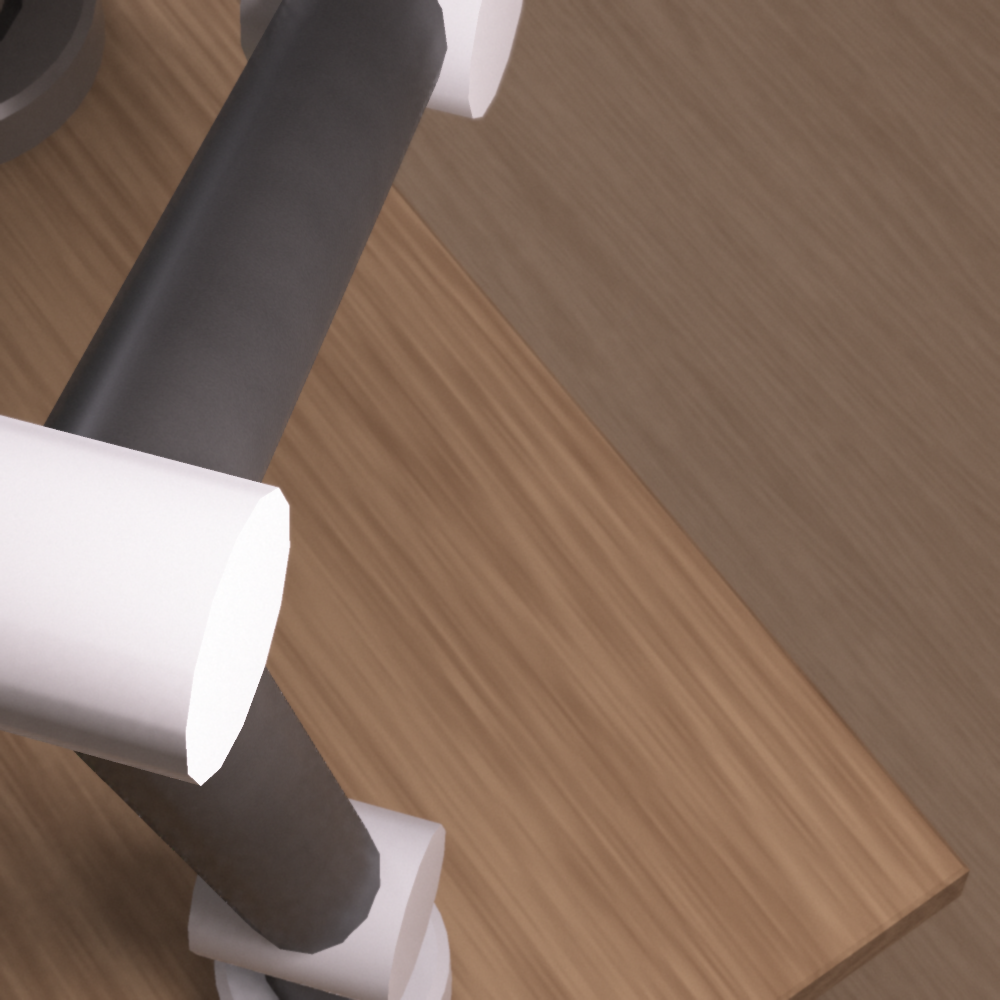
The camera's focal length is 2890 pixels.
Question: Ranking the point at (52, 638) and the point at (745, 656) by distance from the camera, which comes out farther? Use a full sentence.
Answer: Between the point at (52, 638) and the point at (745, 656), the more distant from the lens is the point at (745, 656).

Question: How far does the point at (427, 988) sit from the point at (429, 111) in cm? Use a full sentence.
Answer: The 3D distance between the point at (429, 111) and the point at (427, 988) comes to 109.0 cm.

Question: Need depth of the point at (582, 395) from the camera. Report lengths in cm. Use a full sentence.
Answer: Along the camera's viewing axis, the point at (582, 395) is 185.9 cm out.

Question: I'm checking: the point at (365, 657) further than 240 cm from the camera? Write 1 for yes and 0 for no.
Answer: 0

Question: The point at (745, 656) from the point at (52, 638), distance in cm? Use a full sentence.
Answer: The point at (52, 638) lies at a distance from the point at (745, 656) of about 54.3 cm.

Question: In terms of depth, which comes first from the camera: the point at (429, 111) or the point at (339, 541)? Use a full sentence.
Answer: In the comparison between the point at (429, 111) and the point at (339, 541), the closer to the camera is the point at (339, 541).

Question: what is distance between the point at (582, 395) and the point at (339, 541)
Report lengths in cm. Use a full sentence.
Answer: The distance separating the point at (582, 395) and the point at (339, 541) is roughly 78.9 cm.

